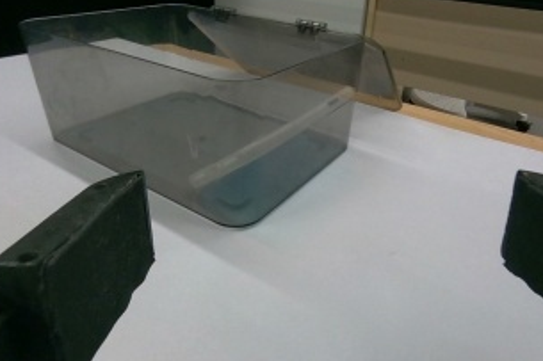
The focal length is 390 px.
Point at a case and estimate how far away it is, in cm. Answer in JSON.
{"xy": [273, 150], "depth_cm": 24.0}
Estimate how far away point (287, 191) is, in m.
0.275
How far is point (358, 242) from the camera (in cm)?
24.3
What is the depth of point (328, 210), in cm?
27.1
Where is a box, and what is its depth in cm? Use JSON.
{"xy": [184, 116], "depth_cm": 22.5}
